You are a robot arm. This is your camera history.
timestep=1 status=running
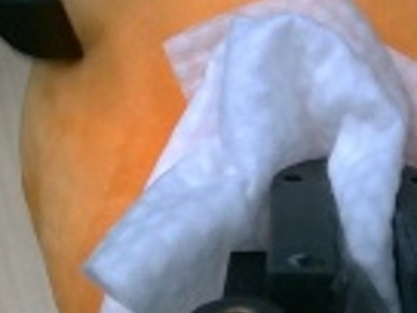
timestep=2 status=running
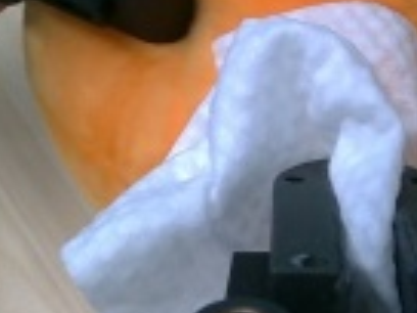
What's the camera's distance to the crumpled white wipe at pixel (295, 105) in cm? 9.6
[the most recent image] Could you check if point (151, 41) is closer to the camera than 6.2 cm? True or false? False.
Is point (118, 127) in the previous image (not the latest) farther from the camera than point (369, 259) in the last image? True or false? True.
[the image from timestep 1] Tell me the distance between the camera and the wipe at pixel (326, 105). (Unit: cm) 9.4
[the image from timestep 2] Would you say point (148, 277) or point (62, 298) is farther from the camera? point (62, 298)
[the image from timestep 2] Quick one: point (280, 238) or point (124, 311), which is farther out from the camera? point (124, 311)
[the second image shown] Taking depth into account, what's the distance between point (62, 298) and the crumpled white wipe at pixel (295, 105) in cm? 16.2
